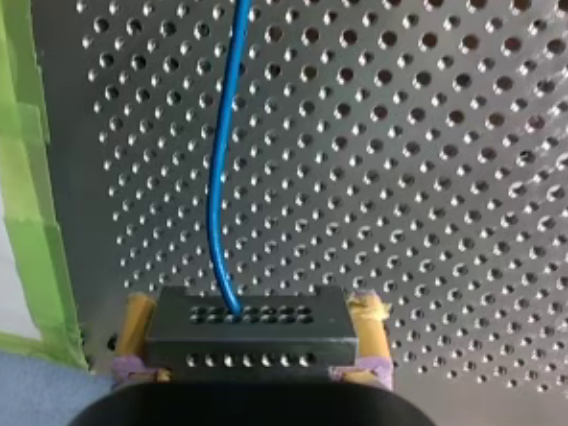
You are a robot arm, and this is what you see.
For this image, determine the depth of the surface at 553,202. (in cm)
33.6
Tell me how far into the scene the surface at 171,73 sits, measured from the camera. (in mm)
334
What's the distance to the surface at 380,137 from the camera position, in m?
0.334
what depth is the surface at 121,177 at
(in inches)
15.0
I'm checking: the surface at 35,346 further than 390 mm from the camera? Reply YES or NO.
YES.
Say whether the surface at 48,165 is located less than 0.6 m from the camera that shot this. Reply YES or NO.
YES.
